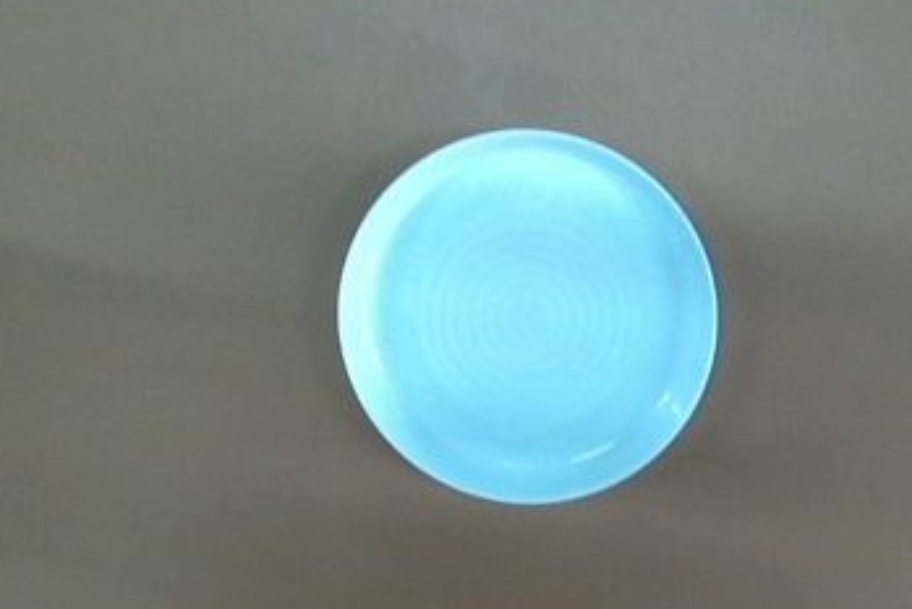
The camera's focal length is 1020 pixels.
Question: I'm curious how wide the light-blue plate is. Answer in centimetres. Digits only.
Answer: 18.5

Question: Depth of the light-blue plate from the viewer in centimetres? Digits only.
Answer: 50.5

